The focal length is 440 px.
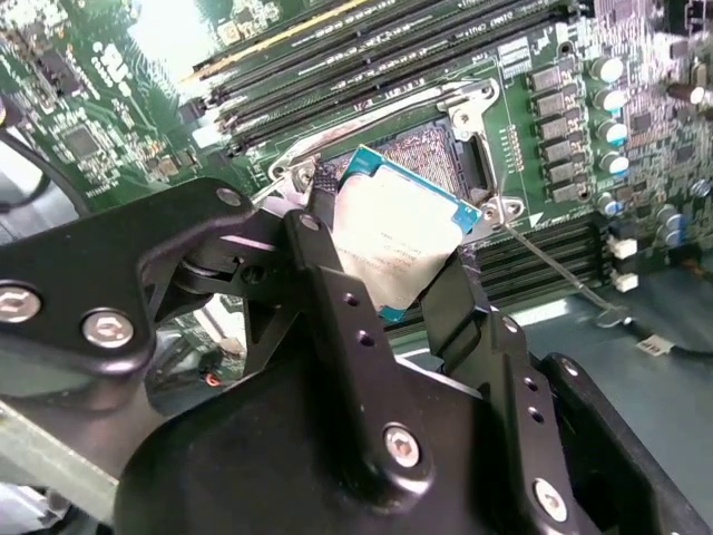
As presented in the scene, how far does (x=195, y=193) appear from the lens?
98mm

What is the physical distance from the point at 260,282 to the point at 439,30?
0.401 feet

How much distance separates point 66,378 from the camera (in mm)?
56

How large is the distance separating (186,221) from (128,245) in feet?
0.049

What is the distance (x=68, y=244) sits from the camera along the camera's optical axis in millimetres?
70

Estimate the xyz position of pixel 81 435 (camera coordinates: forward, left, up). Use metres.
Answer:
(0.057, 0.036, -0.022)

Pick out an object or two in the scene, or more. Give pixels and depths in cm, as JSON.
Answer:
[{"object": "cpu", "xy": [396, 252], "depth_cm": 14.5}, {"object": "socket", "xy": [428, 149], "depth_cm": 18.8}]

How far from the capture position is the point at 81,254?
69 millimetres

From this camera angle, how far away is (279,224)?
0.374 feet

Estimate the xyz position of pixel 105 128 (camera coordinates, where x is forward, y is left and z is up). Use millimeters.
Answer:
(187, 107, 58)

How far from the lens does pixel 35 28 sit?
0.166 meters

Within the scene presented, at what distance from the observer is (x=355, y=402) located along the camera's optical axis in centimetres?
6.4

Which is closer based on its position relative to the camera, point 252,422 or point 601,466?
point 252,422

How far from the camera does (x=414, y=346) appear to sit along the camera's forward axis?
0.249 m

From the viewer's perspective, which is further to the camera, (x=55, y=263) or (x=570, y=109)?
(x=570, y=109)

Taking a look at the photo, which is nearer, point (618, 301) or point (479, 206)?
point (479, 206)

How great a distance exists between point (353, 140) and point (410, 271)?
7.0cm

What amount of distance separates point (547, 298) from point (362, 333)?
18.5cm
